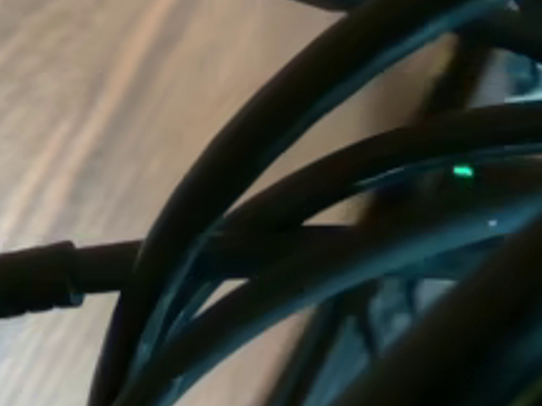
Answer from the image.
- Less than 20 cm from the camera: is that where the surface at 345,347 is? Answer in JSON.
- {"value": false}
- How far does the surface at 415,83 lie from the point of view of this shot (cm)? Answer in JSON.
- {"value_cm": 45.8}
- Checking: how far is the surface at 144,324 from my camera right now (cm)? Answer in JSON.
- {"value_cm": 8.4}
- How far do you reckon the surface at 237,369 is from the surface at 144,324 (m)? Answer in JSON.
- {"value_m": 0.284}
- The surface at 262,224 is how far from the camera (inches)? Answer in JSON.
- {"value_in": 3.4}
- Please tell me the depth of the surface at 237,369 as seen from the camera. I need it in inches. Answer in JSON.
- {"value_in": 14.3}
